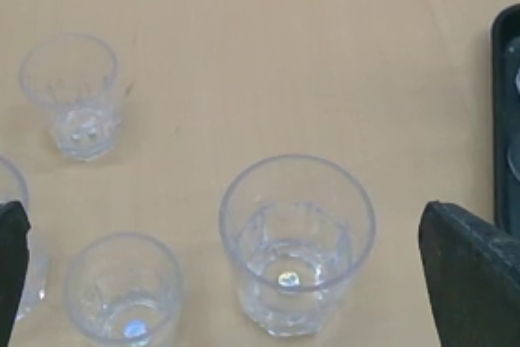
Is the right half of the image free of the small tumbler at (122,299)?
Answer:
yes
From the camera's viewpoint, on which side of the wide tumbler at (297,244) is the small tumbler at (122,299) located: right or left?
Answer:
left
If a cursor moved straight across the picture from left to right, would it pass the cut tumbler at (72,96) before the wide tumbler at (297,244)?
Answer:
yes
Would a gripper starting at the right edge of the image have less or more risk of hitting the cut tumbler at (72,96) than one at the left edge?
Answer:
less
